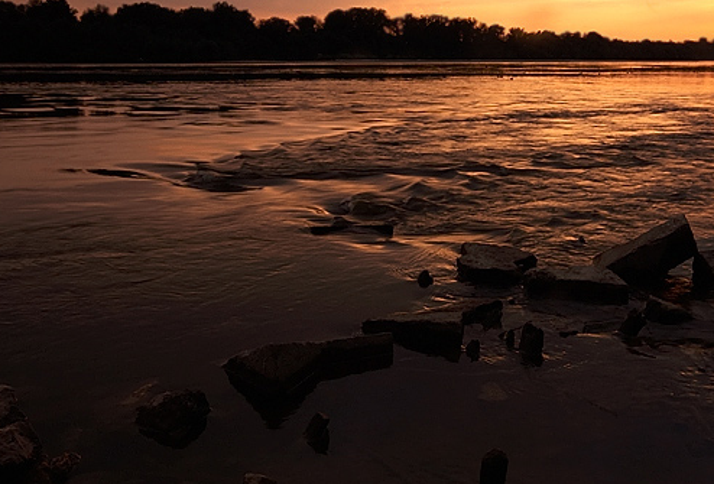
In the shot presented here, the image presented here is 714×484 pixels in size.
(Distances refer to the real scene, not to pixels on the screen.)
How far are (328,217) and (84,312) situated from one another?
3853 mm

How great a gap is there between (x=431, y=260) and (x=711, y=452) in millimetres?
3804

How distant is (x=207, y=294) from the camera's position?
610cm

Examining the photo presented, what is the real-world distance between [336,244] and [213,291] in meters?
1.84

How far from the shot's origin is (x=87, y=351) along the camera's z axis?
4.96 m

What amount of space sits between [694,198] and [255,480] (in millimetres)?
8767

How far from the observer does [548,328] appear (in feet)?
16.9

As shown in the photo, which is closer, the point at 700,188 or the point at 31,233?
the point at 31,233

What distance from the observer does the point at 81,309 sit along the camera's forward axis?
5.75 m

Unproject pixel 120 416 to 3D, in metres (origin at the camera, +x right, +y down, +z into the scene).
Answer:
(-1.36, 1.01, 4.10)

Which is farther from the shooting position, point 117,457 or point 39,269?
point 39,269

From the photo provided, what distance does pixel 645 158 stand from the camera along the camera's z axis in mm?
13669

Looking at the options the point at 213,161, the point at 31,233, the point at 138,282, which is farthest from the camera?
the point at 213,161

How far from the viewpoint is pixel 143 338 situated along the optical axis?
5.16 meters

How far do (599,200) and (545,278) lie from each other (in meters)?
4.47

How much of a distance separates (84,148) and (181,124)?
16.2 ft

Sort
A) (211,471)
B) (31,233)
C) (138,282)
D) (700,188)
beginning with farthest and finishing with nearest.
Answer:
(700,188)
(31,233)
(138,282)
(211,471)

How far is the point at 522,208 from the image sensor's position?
9380 mm

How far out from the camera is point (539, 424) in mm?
3877

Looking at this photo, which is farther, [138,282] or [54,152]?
[54,152]

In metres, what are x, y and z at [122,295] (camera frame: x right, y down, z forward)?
(-2.04, 0.45, 6.08)

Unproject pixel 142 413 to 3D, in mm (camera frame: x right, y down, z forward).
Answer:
(-1205, 967, 3982)

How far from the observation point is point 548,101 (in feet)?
98.1
